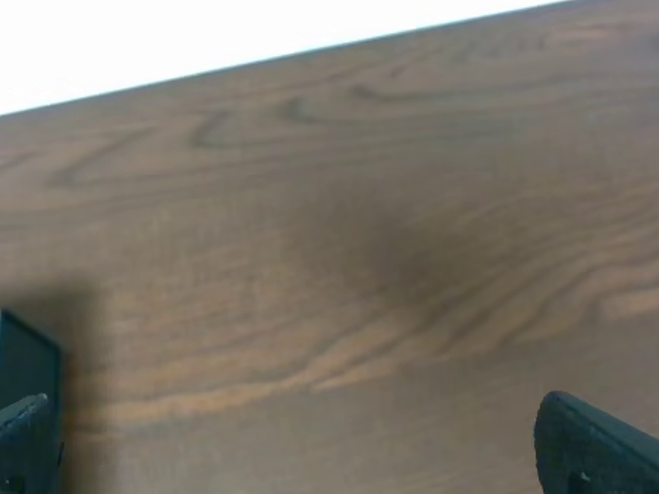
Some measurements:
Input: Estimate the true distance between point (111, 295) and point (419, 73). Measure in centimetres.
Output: Looks like 36.6 centimetres.
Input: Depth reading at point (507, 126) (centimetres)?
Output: It's roughly 47.8 centimetres from the lens.
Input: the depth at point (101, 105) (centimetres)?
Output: I'd estimate 49.4 centimetres.
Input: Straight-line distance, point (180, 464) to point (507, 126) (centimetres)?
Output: 40.4 centimetres or so.
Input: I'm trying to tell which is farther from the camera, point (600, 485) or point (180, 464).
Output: Point (180, 464), I'd say.
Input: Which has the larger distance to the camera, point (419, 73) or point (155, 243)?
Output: It's point (419, 73).
